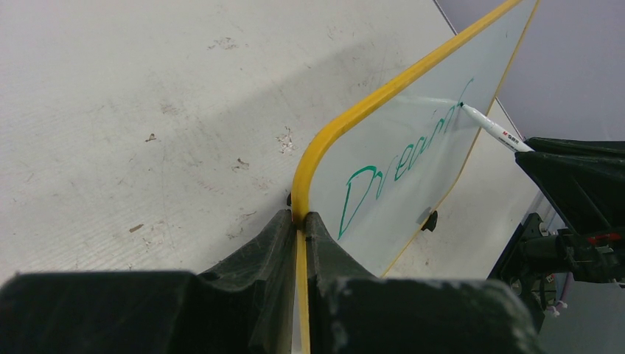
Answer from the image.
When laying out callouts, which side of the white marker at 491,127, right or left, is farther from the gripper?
right
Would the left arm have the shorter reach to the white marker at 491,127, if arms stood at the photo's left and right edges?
no
